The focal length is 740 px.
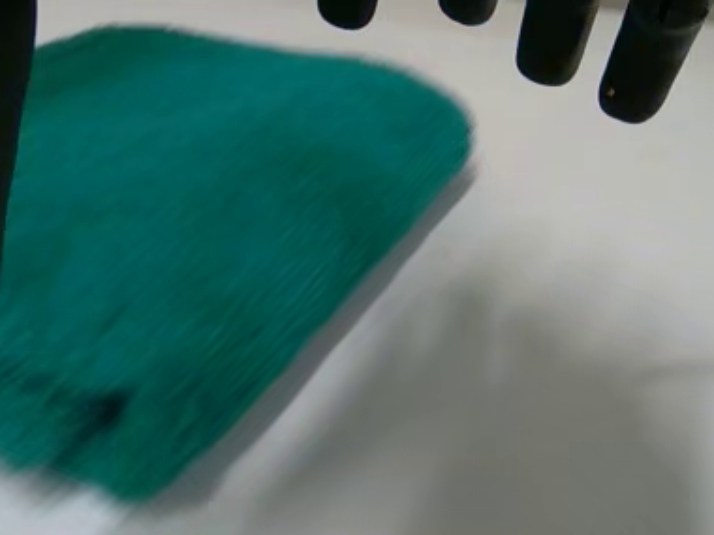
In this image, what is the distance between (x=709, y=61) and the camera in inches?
20.21

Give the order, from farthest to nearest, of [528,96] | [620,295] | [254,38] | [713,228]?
[254,38] > [528,96] > [713,228] > [620,295]

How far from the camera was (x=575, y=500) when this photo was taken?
16.9cm

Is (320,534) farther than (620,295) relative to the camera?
No

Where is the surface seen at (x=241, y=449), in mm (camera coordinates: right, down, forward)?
(-28, 44, 175)

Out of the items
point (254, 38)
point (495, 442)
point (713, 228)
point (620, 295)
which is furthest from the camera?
point (254, 38)

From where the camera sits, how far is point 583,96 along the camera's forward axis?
0.423m

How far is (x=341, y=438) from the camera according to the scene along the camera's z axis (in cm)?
18.0

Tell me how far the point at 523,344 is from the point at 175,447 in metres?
0.105

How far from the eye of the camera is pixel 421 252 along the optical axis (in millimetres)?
262

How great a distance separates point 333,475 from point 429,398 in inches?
1.48

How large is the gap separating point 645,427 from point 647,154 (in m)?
0.195

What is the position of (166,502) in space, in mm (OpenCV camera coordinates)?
(-42, 52, 160)

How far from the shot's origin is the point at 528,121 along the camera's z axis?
1.256 feet

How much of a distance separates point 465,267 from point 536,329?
0.038 m

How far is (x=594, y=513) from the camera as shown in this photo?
6.53 inches

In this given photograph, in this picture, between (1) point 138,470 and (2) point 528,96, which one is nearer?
(1) point 138,470

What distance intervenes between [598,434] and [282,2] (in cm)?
52.5

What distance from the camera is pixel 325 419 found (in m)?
0.186

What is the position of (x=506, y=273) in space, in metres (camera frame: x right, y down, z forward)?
(0.050, 0.002, 0.253)

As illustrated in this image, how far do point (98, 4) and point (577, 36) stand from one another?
0.533 meters

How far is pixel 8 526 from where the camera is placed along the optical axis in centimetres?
15.3

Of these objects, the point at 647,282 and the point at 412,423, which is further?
the point at 647,282
